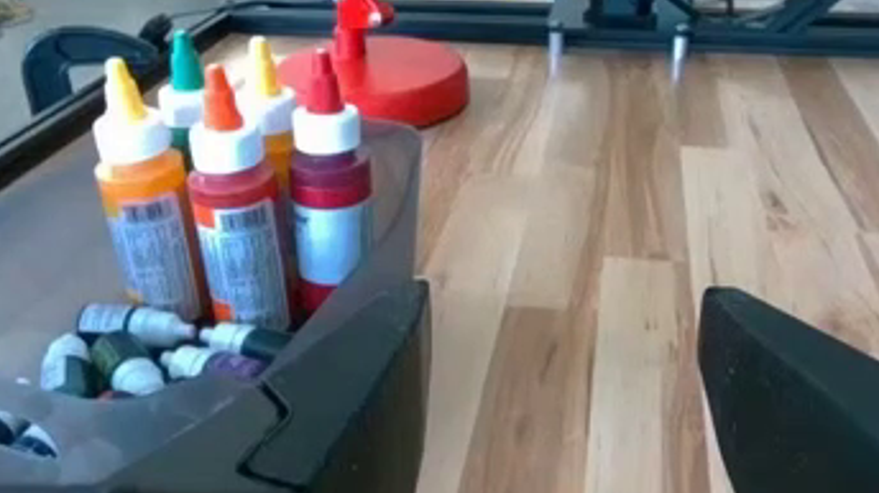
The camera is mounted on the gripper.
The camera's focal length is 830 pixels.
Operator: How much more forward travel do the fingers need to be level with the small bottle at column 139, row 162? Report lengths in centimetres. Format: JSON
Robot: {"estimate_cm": 23}
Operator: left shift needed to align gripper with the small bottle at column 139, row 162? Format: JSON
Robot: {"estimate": true}
